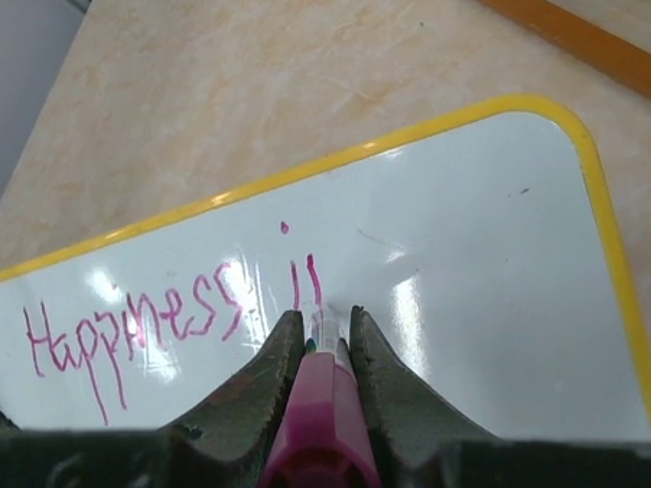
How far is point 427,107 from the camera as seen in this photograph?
1.397ft

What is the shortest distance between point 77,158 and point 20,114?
21.6 centimetres

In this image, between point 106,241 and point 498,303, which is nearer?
point 498,303

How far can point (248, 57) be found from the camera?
57.9cm

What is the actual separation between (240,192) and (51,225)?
0.53 m

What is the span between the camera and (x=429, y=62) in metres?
0.44

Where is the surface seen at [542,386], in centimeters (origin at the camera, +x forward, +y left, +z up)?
(18.8, -7.3, -4.8)

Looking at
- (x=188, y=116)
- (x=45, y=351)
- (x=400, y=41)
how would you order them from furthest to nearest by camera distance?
1. (x=188, y=116)
2. (x=400, y=41)
3. (x=45, y=351)

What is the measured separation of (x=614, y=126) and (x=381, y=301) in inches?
8.78

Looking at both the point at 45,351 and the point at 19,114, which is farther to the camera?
the point at 19,114

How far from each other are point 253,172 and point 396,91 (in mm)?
146

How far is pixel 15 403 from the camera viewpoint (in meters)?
0.32

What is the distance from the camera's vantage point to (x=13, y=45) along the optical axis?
0.82 metres

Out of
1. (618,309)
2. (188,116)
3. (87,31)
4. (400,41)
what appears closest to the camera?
(618,309)

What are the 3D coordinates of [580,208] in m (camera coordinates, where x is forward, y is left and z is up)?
(0.173, -0.080, 0.011)

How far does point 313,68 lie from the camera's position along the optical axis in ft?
1.69

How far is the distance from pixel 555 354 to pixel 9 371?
0.29 meters

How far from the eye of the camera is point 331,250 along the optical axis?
214mm

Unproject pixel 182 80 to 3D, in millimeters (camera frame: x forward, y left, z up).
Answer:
(632, 158, 182)

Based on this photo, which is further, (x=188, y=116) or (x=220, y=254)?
(x=188, y=116)

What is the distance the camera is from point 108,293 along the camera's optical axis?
27.3cm

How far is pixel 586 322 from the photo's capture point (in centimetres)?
17.8

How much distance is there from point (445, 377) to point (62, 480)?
0.18 meters
